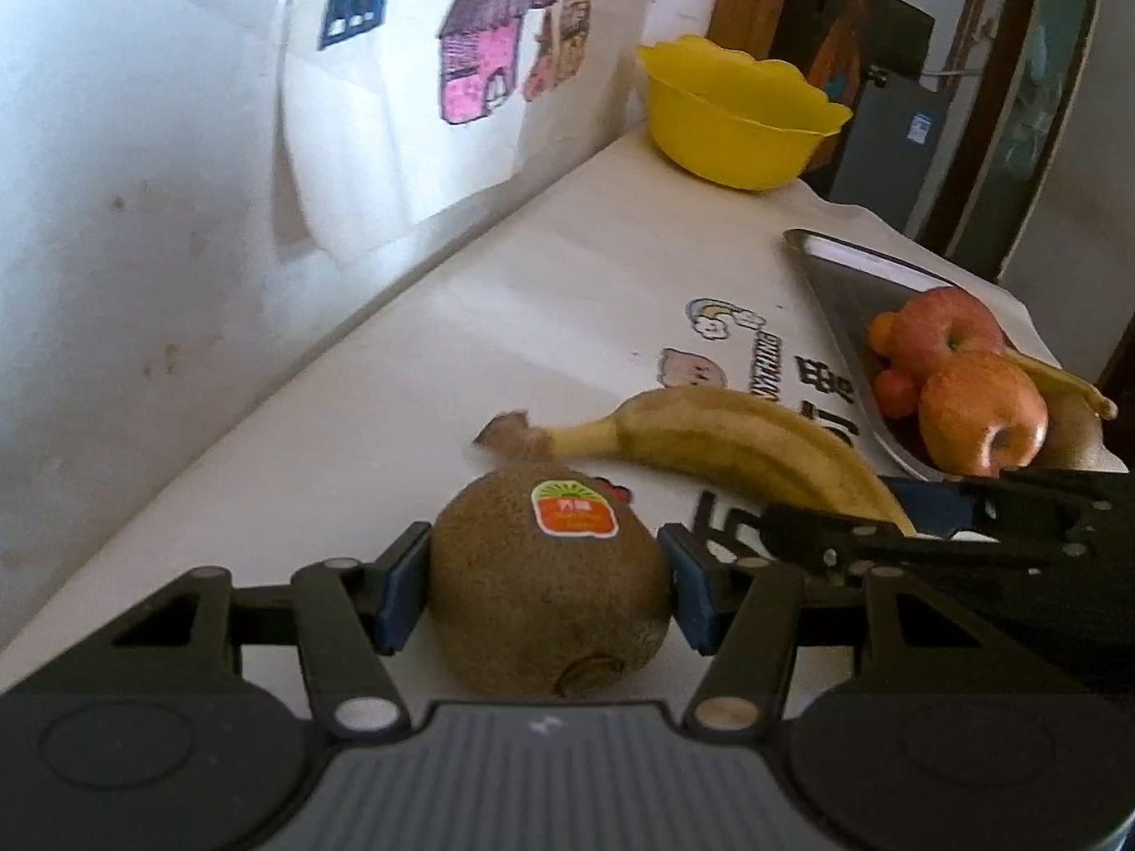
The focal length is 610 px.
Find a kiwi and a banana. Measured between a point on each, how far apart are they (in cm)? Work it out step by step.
Kiwi: pixel (548, 603), depth ≈ 11.0 cm
Banana: pixel (740, 442), depth ≈ 20.1 cm
Gap across the image ≈ 6.9 cm
Depth gap = 20.1 - 11.0 = 9.1 cm
Total distance = sqrt(gap across the image^2 + depth gap^2) = sqrt(6.9^2 + 9.1^2) = 11.4 cm
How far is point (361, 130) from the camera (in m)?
0.195
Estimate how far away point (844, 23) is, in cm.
93.5
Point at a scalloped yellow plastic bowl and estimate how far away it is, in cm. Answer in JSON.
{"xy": [740, 121], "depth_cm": 47.1}
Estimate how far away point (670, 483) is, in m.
0.215
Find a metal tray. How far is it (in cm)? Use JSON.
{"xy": [855, 282], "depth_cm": 42.9}
